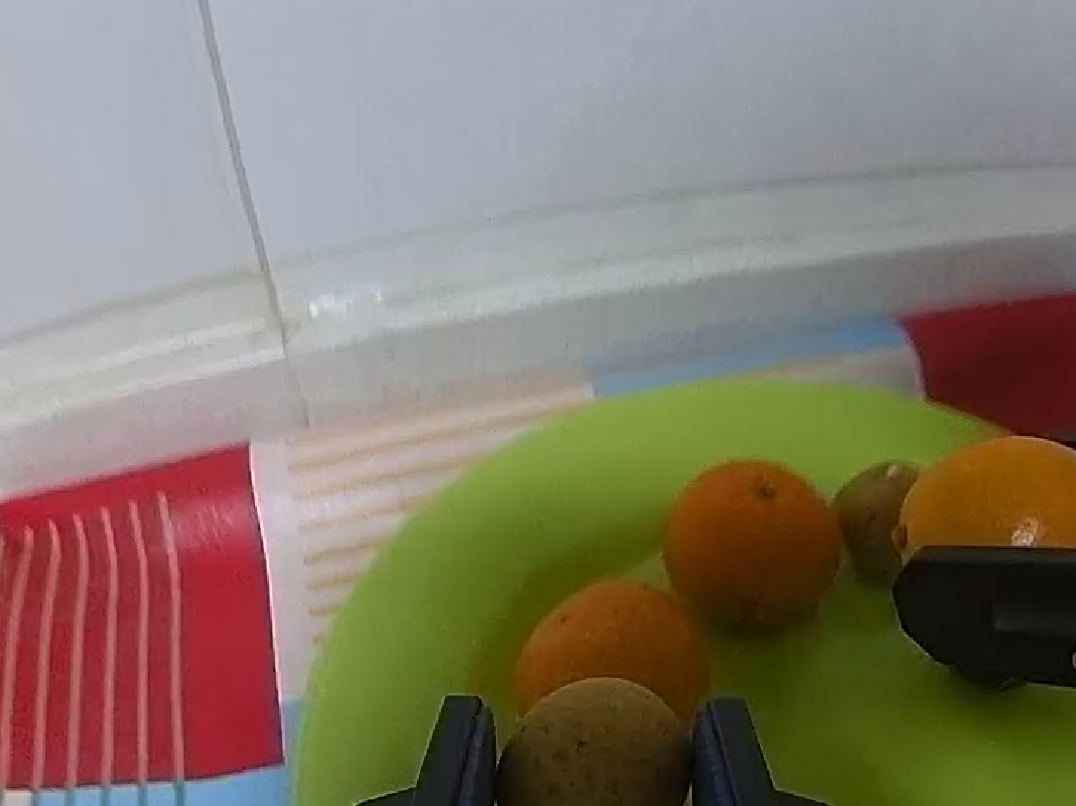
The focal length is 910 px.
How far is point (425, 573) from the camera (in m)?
0.210
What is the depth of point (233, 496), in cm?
23.7
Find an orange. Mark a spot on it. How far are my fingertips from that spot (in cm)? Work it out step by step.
Where the fingertips would meet: at (590, 729), depth ~ 13.1 cm
Orange: at (754, 539), depth ~ 19.6 cm
Ahead = object depth - fingertip depth = 19.6 - 13.1 = 6.5 cm
Right of the fingertips ~ 3.6 cm
Down from the fingertips ~ -2.4 cm
Distance = sqrt(ahead**2 + right**2 + down**2) = sqrt(6.5**2 + 3.6**2 + (-2.4)**2) = 7.8 cm
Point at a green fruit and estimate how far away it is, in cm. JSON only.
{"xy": [589, 781], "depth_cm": 11.0}
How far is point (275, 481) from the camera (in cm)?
24.0
